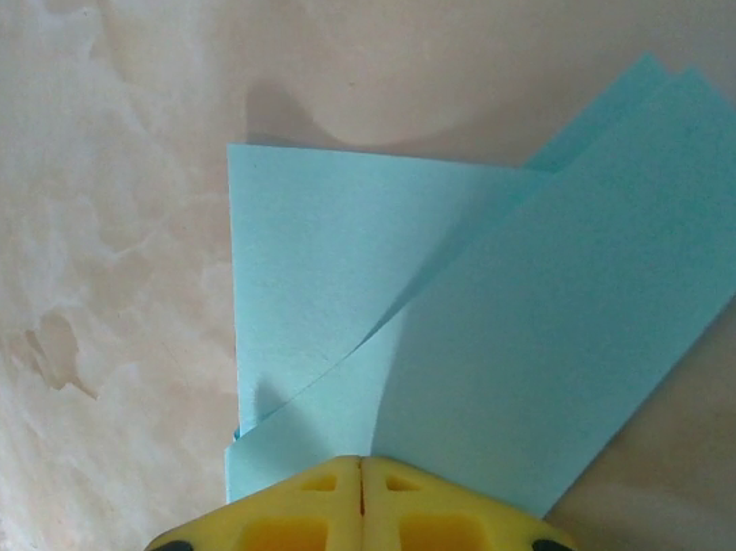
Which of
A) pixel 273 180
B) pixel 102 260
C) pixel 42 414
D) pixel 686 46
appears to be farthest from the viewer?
pixel 42 414

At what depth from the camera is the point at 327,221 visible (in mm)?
84

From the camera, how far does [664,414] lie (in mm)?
61

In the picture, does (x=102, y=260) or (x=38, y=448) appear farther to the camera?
(x=38, y=448)

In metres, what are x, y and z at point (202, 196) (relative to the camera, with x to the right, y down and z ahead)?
(-0.032, -0.015, 0.103)

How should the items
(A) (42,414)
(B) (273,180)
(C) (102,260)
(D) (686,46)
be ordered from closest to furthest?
1. (D) (686,46)
2. (B) (273,180)
3. (C) (102,260)
4. (A) (42,414)

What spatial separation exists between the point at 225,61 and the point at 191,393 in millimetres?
73

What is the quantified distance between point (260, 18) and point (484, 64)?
40mm

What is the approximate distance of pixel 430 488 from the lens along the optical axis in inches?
3.04

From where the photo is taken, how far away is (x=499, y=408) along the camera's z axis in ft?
0.23

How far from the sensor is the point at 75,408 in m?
0.17

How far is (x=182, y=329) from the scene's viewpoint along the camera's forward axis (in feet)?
0.39

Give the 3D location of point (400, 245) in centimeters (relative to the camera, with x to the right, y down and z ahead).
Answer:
(0.5, -0.4, 7.7)

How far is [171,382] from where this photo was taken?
12.7 centimetres

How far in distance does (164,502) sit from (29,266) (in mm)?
85

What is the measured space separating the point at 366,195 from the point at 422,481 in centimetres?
4.3

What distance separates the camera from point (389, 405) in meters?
0.08

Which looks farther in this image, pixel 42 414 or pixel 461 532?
pixel 42 414

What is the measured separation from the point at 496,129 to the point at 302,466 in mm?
69

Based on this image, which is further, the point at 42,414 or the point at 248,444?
the point at 42,414

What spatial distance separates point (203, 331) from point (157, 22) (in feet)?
0.20

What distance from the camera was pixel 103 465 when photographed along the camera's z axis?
0.537 feet

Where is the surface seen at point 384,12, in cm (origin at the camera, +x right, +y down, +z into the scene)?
(0.2, -3.5, 7.1)
